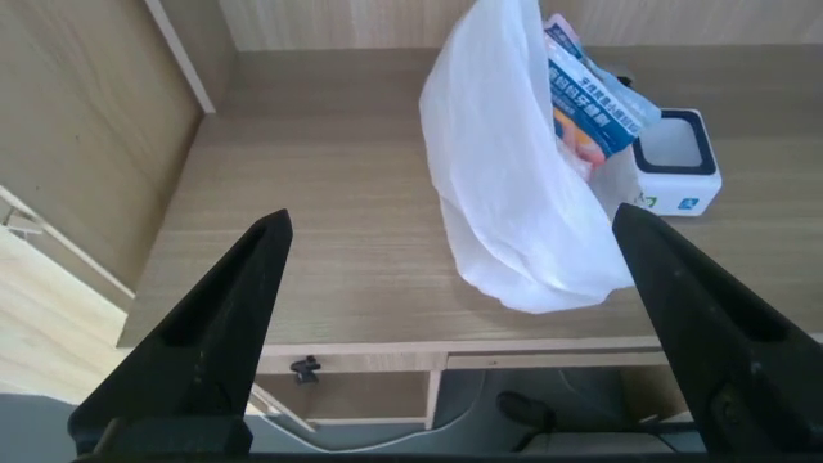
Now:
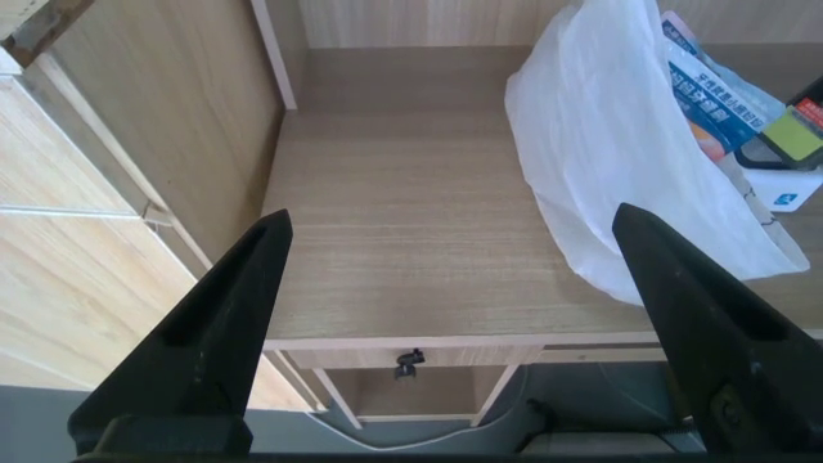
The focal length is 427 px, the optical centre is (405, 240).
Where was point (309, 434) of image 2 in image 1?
[267, 436]
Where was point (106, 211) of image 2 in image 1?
out of view
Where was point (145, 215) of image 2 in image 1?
[8, 223]
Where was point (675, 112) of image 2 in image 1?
[539, 119]
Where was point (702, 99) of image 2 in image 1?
[586, 103]
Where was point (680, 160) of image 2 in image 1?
[545, 166]
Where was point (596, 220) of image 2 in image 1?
[481, 226]
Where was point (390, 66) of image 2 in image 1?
[316, 69]
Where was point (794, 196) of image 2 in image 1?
[695, 200]
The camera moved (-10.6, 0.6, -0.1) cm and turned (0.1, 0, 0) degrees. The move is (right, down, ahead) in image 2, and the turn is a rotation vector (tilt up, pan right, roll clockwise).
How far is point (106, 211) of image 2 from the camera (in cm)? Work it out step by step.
In image 1: out of view, so can't triangulate
Depth ≈ 32.4 cm
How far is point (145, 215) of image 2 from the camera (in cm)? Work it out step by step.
In image 1: (8, 223)
Lens distortion: small
Corrected for the turn = (8, 223) rotated by (-0.1, 0, 0) degrees = (8, 224)
Disparity in x = 8 − 145 = -137 px
Pixels from centre = 8 − 405 = -397 px
Depth = (focal length × move right − pixels from centre × move ahead) ÷ disparity = (427 × (-10.6) − (-397) × (-0.1)) ÷ (-137) = (-4526.2 − 39.7) ÷ (-137) = -4565.9 ÷ (-137) = 33.3 cm
